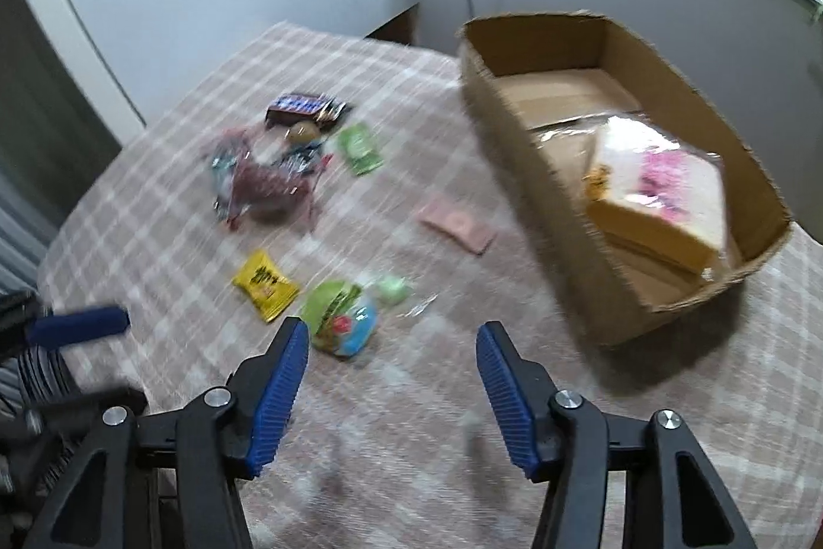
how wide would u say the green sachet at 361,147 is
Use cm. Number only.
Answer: 2.8
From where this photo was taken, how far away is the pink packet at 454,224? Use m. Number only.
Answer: 0.226
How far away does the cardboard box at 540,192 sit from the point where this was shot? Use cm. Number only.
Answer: 19.7
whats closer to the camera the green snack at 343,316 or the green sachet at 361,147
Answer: green snack
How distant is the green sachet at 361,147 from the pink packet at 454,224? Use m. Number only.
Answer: 0.098
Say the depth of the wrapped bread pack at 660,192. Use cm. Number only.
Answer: 17.3
